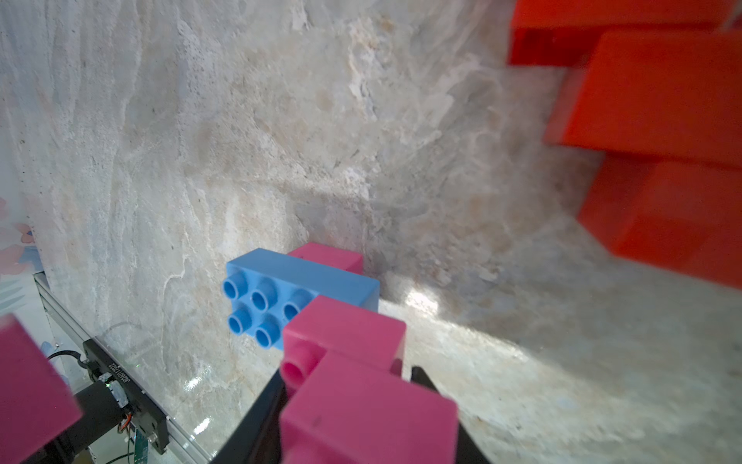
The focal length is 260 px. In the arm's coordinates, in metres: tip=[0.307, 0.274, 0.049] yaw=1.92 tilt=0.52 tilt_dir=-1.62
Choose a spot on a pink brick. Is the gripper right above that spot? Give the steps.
Pink brick: at (356, 416)
Where the gripper would land: (391, 326)
Error right in the image ≈ 0.017 m, after correcting for the viewing angle (in raw pixels, the point is left of the landing spot)
Error up in the image ≈ 0.026 m, after correcting for the viewing angle (in raw pixels, the point is below the landing spot)
Image right, in the arm's axes = (cos(yaw), sin(yaw)) = (cos(1.92), sin(1.92)) = (-0.342, 0.940)
Image up, in the arm's axes = (-sin(yaw), cos(yaw)) = (-0.940, -0.342)
Move = error right × image right + error up × image up = 0.017 × (-0.342, 0.940) + 0.026 × (-0.940, -0.342) = (-0.030, 0.007) m
Goal = tip + move = (0.307, 0.274) + (-0.030, 0.007) = (0.277, 0.281) m
Length of the move = √((-0.030)² + 0.007²) = 0.031 m
Lined up (within 0.02 m)? 0.031 ≥ 0.02, so no
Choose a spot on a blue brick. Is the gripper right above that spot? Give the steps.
Blue brick: at (271, 284)
Where the gripper would land: (391, 326)
Error right in the image ≈ -0.037 m
Error up in the image ≈ 0.028 m
Image right, in the arm's axes = (cos(yaw), sin(yaw)) = (cos(1.92), sin(1.92)) = (-0.342, 0.940)
Image up, in the arm's axes = (-sin(yaw), cos(yaw)) = (-0.940, -0.342)
Move = error right × image right + error up × image up = -0.037 × (-0.342, 0.940) + 0.028 × (-0.940, -0.342) = (-0.014, -0.044) m
Goal = tip + move = (0.307, 0.274) + (-0.014, -0.044) = (0.293, 0.230) m
Length of the move = √((-0.014)² + (-0.044)²) = 0.046 m
Lined up (within 0.02 m)? 0.046 ≥ 0.02, so no
